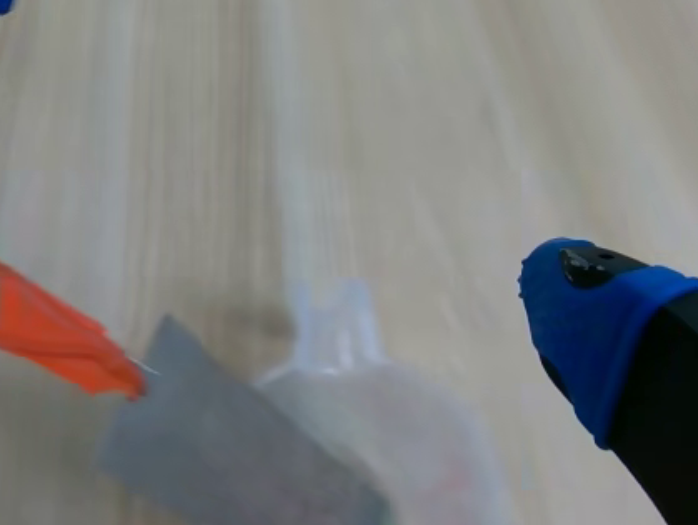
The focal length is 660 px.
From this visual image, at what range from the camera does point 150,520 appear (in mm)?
270

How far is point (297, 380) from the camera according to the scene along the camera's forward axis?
30.9cm

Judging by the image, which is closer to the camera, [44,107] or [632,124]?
[44,107]

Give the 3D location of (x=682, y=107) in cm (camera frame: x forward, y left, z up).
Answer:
(44.4, -22.4, 10.5)

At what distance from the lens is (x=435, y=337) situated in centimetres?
33.1

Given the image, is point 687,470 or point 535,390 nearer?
point 687,470

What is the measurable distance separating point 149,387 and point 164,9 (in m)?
0.33

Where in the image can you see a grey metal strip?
(242, 482)

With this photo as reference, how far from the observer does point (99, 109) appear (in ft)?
1.23

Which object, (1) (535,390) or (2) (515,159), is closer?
(1) (535,390)

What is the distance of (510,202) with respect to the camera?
382 mm

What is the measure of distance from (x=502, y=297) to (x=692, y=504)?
26.9 centimetres

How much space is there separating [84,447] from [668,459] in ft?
0.84

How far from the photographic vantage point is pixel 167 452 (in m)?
0.18

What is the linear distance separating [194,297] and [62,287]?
0.07m

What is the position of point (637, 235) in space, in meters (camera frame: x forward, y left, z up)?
(0.382, -0.166, 0.016)

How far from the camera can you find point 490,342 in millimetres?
334

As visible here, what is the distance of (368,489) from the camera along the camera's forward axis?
0.945 feet
